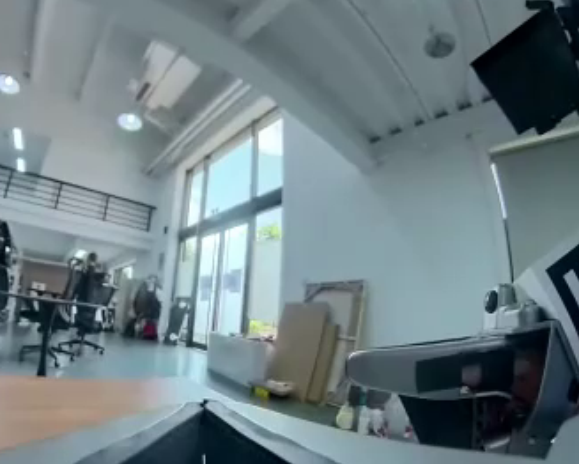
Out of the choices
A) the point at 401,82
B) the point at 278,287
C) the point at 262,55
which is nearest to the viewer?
the point at 262,55

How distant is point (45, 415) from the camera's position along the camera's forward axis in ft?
1.072

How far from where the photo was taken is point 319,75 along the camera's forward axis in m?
2.199

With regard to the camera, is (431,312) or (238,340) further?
(238,340)

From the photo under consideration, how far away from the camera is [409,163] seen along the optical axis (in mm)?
2846

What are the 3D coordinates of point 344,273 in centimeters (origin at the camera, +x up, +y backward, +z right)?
(-43.1, -294.4, 59.1)

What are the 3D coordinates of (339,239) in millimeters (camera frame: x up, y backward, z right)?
(-84, -3111, 552)

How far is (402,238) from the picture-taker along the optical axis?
105.80 inches

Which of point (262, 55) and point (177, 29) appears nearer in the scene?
point (177, 29)

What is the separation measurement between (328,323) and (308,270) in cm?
70.5

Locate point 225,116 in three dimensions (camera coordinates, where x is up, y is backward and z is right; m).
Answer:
(2.238, -4.903, -1.098)

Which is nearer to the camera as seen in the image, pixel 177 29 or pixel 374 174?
pixel 177 29

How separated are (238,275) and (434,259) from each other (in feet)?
9.332

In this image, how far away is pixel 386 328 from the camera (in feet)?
8.136

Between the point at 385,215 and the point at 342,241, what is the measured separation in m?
0.528

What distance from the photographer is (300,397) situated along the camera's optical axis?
2404 mm

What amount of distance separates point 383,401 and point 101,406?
228.0 cm

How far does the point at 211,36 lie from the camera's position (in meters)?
1.491

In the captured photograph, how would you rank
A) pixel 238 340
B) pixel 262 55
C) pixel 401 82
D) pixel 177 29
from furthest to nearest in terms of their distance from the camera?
pixel 238 340, pixel 401 82, pixel 262 55, pixel 177 29

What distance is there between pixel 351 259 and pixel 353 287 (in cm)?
30.8

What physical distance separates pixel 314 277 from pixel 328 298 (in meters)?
0.339

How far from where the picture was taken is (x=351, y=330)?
8.495ft

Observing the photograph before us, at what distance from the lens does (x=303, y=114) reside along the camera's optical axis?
2.267m
